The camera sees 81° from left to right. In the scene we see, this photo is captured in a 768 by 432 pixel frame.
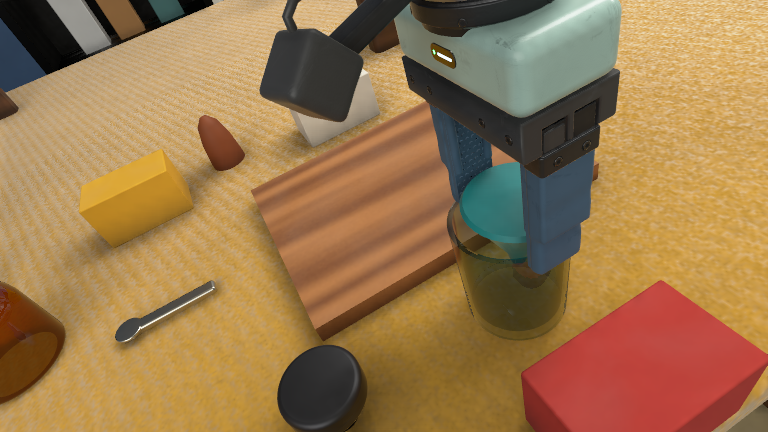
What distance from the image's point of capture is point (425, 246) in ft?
1.234

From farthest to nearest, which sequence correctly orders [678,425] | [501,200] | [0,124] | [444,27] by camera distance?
[0,124], [501,200], [678,425], [444,27]

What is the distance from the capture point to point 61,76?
3.681ft

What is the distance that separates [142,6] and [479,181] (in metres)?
2.566

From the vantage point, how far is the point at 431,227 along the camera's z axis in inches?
15.36

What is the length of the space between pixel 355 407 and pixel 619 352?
15.1 cm

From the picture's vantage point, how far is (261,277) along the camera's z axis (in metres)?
0.426

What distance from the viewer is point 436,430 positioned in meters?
0.286

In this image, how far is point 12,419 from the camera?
38.0cm

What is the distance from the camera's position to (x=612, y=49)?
16.5 cm

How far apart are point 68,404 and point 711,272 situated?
0.511m

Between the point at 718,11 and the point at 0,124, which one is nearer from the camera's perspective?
the point at 718,11

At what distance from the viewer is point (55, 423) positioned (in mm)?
366

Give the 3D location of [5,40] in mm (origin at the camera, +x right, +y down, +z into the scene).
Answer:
(-2007, -930, 2383)

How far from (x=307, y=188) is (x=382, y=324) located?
188mm

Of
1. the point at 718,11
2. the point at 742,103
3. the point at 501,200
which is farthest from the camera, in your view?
the point at 718,11

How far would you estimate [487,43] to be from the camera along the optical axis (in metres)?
0.160

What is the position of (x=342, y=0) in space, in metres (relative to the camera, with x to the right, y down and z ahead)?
(-0.090, -0.468, 0.976)

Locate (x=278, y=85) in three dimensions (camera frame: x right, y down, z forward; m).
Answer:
(-0.034, -0.042, 0.144)

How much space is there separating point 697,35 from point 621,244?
348mm

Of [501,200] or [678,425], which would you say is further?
[501,200]

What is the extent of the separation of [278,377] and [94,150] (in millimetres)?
607

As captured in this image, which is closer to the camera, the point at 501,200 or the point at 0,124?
the point at 501,200
